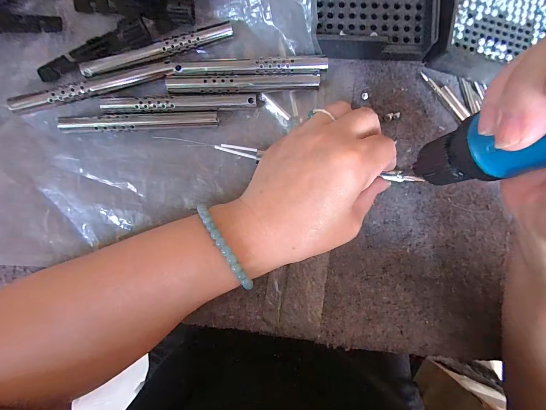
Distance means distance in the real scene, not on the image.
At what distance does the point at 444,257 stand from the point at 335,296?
0.093m

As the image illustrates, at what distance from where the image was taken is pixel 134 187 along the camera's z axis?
0.201 m

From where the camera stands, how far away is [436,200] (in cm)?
21.5

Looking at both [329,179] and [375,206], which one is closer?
[329,179]

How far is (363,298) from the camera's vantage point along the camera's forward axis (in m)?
0.211

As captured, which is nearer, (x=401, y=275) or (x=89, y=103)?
(x=89, y=103)

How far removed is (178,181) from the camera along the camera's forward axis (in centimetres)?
20.2

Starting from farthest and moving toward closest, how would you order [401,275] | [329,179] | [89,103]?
[401,275] > [89,103] > [329,179]

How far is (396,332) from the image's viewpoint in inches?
8.36

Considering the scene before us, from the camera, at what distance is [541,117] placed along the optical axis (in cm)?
8.7

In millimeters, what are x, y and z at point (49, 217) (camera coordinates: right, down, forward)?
(-162, 9, 198)

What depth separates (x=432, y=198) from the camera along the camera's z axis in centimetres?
21.5

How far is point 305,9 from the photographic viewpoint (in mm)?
178

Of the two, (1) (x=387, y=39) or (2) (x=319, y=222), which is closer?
(2) (x=319, y=222)

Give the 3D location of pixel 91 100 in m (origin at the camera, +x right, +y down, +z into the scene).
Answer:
(-0.126, -0.073, 0.189)

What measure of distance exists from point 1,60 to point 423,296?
1.172ft

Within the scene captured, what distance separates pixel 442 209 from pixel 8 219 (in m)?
0.322

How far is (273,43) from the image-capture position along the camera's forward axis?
0.204 m

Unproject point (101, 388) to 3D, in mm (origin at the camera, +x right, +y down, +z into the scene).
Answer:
(-125, 134, 198)

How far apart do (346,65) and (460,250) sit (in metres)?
0.171

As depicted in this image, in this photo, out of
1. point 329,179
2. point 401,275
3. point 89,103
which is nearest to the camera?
point 329,179

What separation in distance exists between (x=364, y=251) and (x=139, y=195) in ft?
0.577

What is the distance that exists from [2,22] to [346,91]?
0.249m
